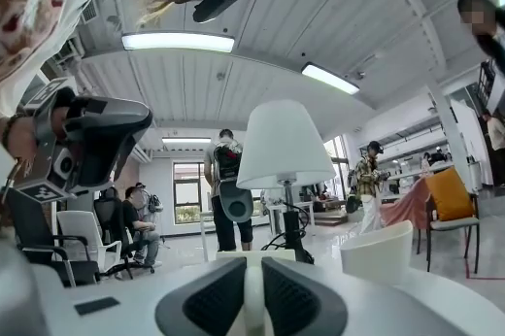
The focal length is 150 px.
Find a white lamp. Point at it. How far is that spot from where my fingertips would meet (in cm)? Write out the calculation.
Where the fingertips would meet: pixel (242, 253), depth ≈ 10.7 cm
White lamp: pixel (283, 147), depth ≈ 23.9 cm
Ahead = object depth − fingertip depth = 23.9 − 10.7 = 13.2 cm
Right of the fingertips ≈ 6.0 cm
Down from the fingertips ≈ -11.7 cm
Straight-line distance = √(ahead² + right² + down²) = √(13.2² + 6.0² + (-11.7)²) = 18.6 cm
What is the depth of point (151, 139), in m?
3.67
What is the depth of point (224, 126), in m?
3.48
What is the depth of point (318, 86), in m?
2.40
